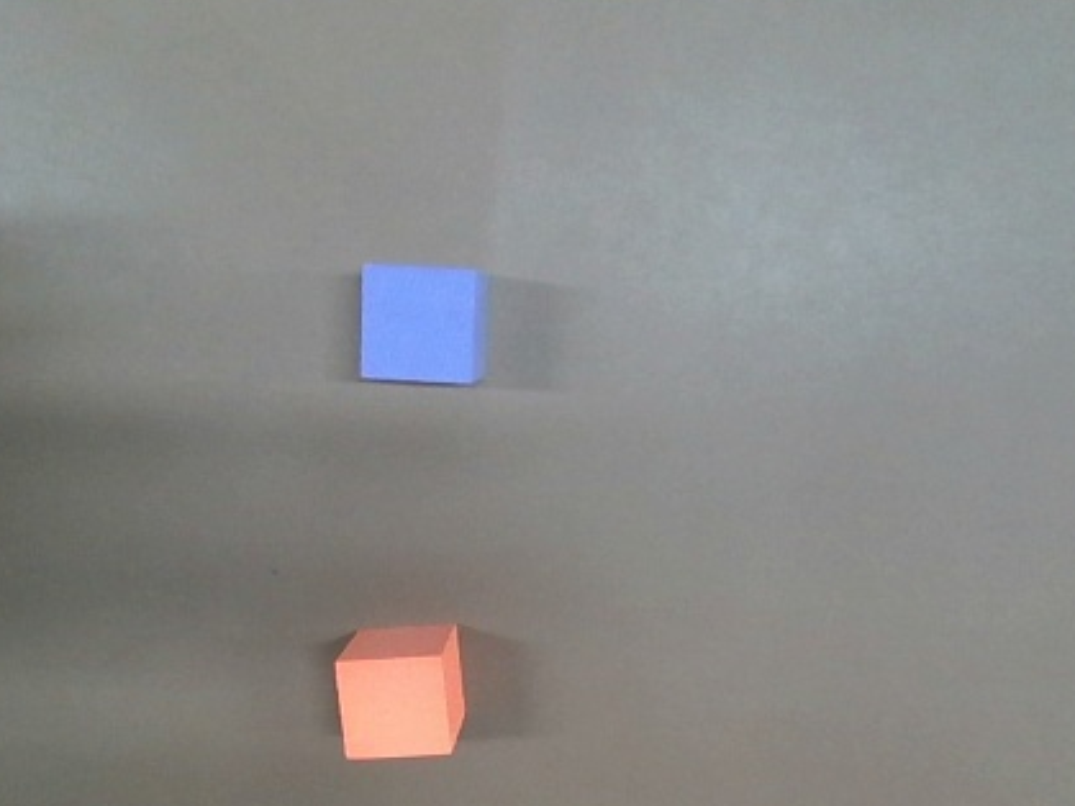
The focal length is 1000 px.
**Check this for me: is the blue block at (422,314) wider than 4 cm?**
Yes.

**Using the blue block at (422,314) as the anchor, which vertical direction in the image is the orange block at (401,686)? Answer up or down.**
Down.

